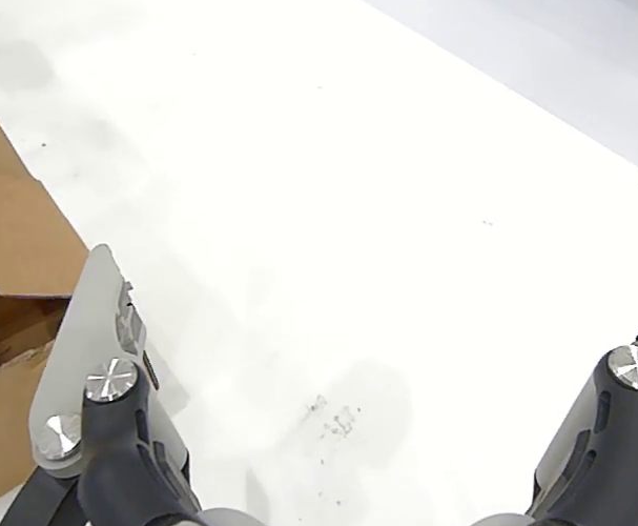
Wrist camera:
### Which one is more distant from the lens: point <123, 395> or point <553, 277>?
Point <553, 277>, it's more distant.

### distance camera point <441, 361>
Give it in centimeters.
Around 27.6 centimetres.

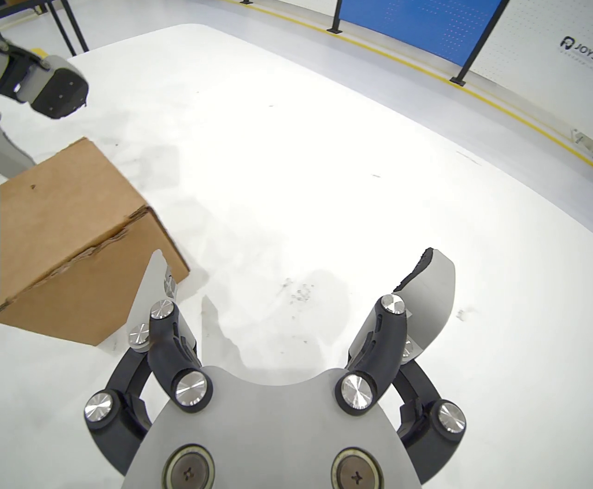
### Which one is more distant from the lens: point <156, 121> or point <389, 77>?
Point <389, 77>, it's more distant.

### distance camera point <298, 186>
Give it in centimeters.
Around 23.5 centimetres.

